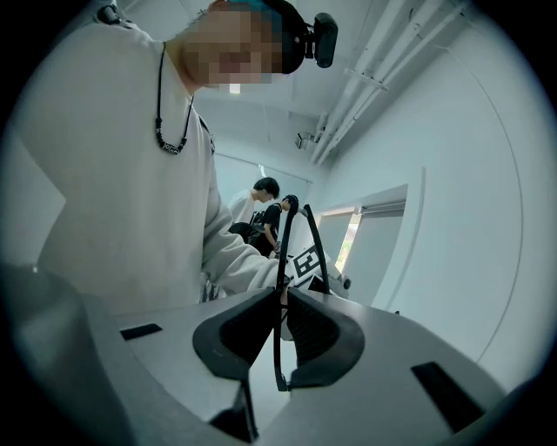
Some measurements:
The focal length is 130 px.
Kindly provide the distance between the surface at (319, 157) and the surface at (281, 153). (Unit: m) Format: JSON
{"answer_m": 0.72}
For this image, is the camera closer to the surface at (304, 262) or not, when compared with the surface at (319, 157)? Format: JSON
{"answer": true}
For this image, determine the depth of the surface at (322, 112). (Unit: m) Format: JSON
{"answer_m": 1.52}
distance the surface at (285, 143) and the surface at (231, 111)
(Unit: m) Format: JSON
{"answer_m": 1.39}
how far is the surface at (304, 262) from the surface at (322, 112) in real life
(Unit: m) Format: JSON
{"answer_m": 2.20}
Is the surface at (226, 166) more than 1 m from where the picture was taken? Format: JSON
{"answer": true}
